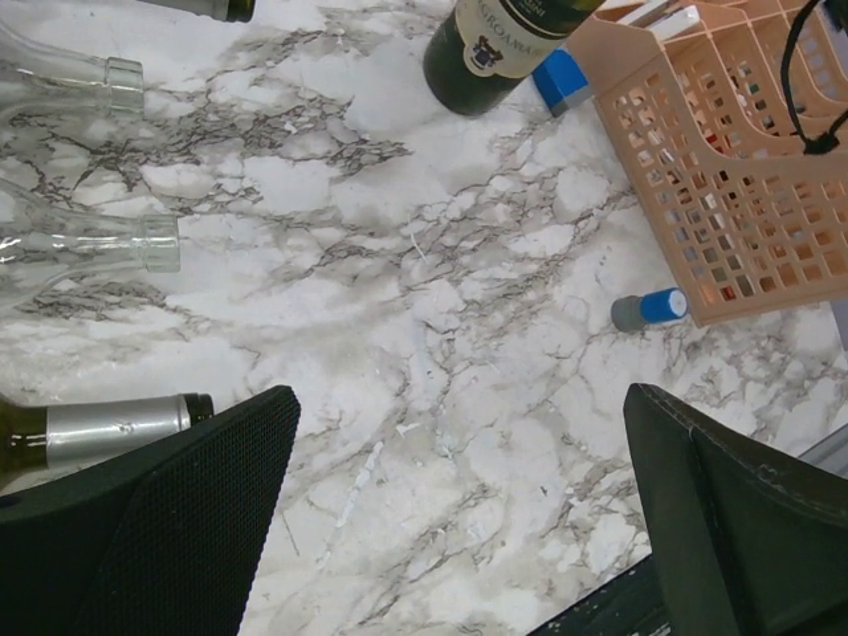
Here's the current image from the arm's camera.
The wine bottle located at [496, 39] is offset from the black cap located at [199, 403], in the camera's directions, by 15.0 cm right, 23.4 cm up and 10.3 cm forward.
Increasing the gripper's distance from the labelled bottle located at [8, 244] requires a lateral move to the right.
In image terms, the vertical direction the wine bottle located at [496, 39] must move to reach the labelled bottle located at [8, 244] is down.
